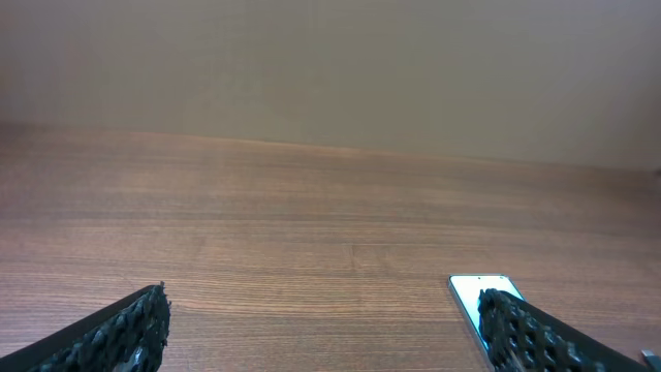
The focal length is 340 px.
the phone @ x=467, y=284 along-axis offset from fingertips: 20 centimetres
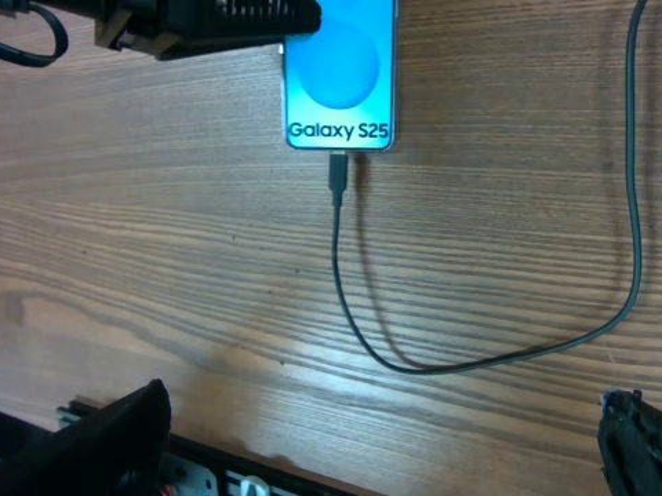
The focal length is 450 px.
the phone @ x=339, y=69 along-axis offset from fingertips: 22 centimetres
